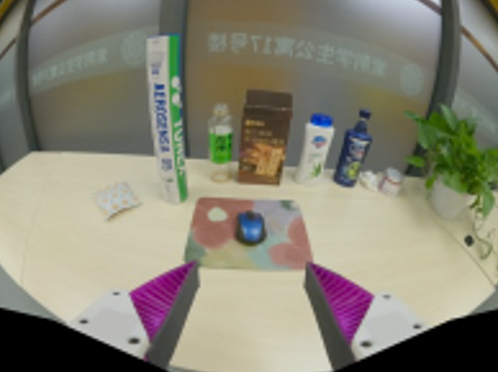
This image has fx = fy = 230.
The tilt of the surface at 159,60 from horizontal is 87 degrees.
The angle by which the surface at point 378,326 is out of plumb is 55 degrees.
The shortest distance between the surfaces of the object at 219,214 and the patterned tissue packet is 180 millimetres.
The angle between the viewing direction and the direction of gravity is 53 degrees.
